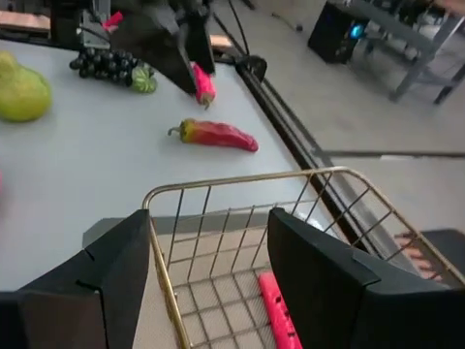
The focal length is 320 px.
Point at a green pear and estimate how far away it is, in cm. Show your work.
Location: (18, 93)
Edge pixels: (18, 63), (18, 121)
Apparent size = 121 − 63 = 58 px
True size ≈ 7.5 cm
Depth = focal length × true size / apparent size = 320 × 7.5 / 58 = 41.4 cm
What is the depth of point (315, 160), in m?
0.494
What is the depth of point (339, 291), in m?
0.066
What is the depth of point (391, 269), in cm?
6.5
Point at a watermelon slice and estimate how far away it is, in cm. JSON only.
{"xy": [286, 335], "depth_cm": 28.8}
